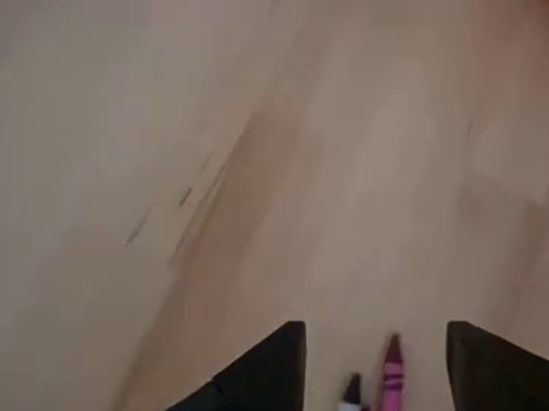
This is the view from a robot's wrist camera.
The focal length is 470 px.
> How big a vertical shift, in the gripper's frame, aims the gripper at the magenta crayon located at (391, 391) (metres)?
Down 0.054 metres
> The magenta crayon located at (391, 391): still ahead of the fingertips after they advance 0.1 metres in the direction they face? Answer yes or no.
No
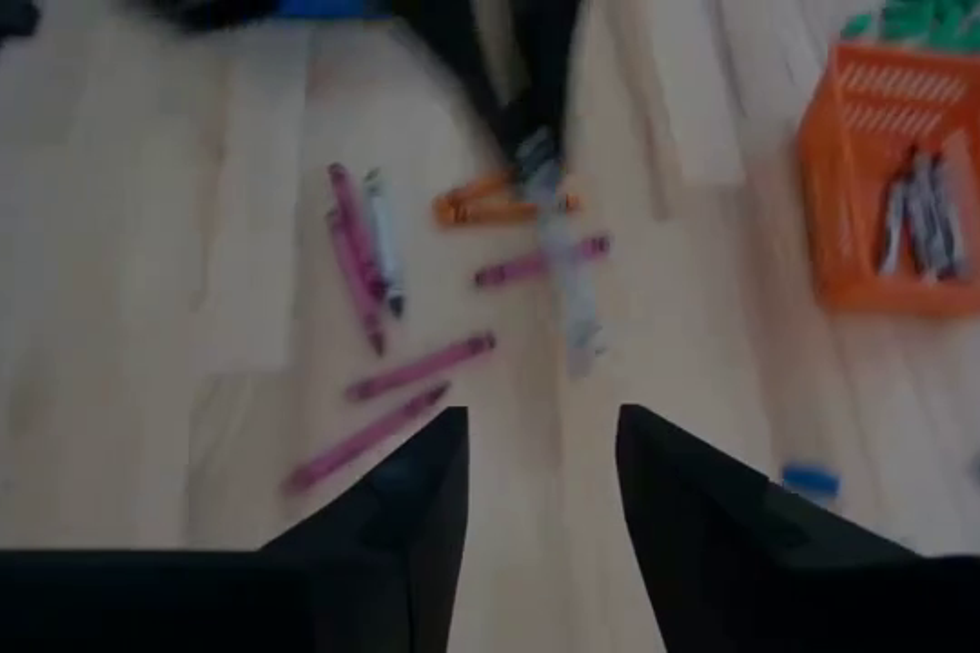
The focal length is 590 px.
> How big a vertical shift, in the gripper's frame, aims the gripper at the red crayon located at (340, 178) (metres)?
Up 0.017 metres
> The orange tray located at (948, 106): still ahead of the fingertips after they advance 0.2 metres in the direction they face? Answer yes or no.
Yes
